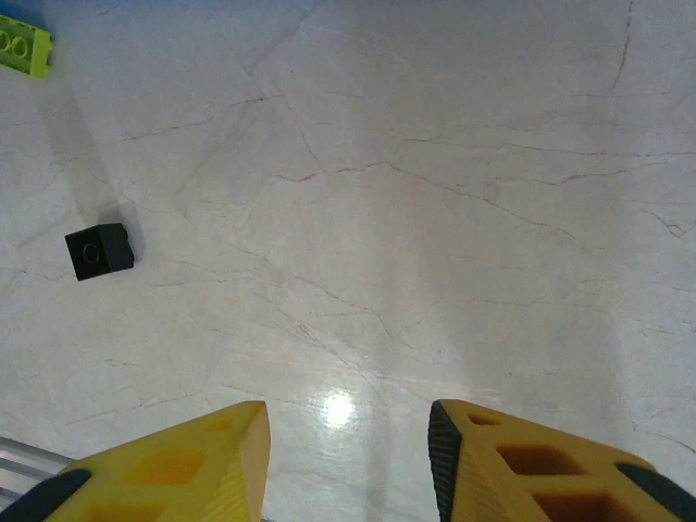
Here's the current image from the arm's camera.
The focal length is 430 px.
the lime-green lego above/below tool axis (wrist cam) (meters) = 0.078 up
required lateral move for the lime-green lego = left
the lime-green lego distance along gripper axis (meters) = 0.246
